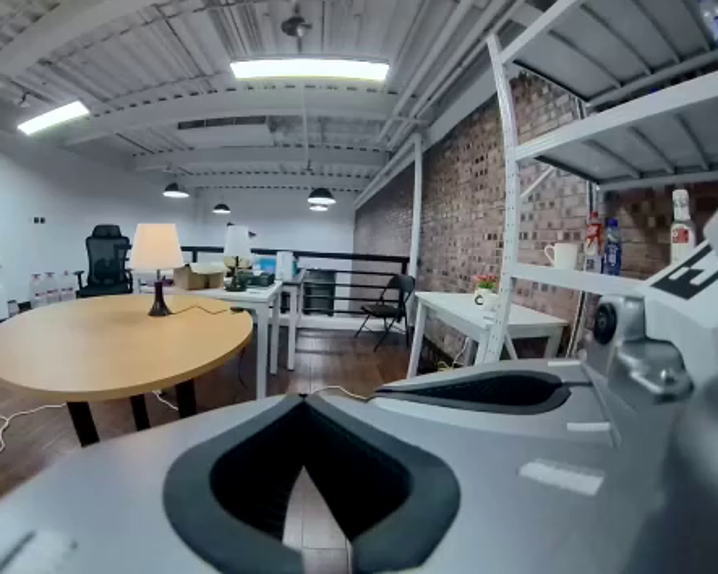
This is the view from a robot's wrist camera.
Tell me how far into the scene the lamp near (158, 255) sits, measured from the camera. Use meters. No need to be exact. Just the number. Answer: 0.7
Can you tell how far point (136, 169) is from the camera? Use meters. No need to be exact. Just the number. Answer: 3.5
Not the pixel distance, the real one: how far is the lamp near (158, 255) from point (93, 197)? Use meters. No need to be exact. Just the number. Answer: 4.7
What's the spatial distance between point (136, 169) and point (143, 195)? Use meters. No need to be exact. Just the number. Answer: 0.7
Could you estimate how far point (143, 195) is from the camera? Use meters. No need to be exact. Just the number. Answer: 3.9
